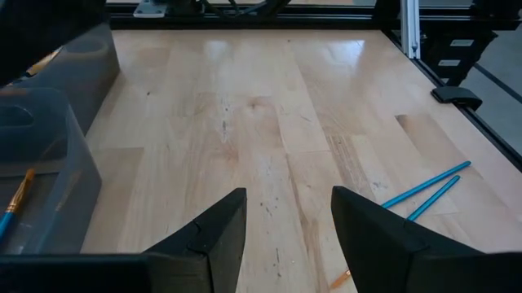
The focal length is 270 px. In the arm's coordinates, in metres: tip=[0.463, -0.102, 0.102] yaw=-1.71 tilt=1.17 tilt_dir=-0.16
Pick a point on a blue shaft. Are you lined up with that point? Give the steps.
Blue shaft: pixel (455, 169)
Where the gripper would land if lowered vertically: (269, 287)
Gap right in the image ≈ 0.183 m
Gap up in the image ≈ 0.107 m
Image right, in the arm's axes = (cos(yaw), sin(yaw)) = (cos(-1.71), sin(-1.71)) = (-0.139, -0.990)
Image up, in the arm's axes = (-sin(yaw), cos(yaw)) = (0.990, -0.139)
Move = gap right × image right + gap up × image up = 0.183 × (-0.139, -0.990) + 0.107 × (0.990, -0.139) = (0.080, -0.196) m
New position = tip + move = (0.463, -0.102) + (0.080, -0.196) = (0.543, -0.298) m
Length of the move = √(0.080² + (-0.196)²) = 0.212 m
Lined up (within 0.02 m)? 0.212 ≥ 0.02, so no
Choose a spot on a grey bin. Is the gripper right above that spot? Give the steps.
Grey bin: pixel (42, 141)
Where the gripper would land if lowered vertically: (269, 287)
Gap right in the image ≈ -0.188 m
Gap up in the image ≈ 0.093 m
Image right, in the arm's axes = (cos(yaw), sin(yaw)) = (cos(-1.71), sin(-1.71)) = (-0.139, -0.990)
Image up, in the arm's axes = (-sin(yaw), cos(yaw)) = (0.990, -0.139)
Move = gap right × image right + gap up × image up = -0.188 × (-0.139, -0.990) + 0.093 × (0.990, -0.139) = (0.118, 0.173) m
New position = tip + move = (0.463, -0.102) + (0.118, 0.173) = (0.581, 0.071) m
Length of the move = √(0.118² + 0.173²) = 0.209 m
Lined up (within 0.02 m)? 0.209 ≥ 0.02, so no
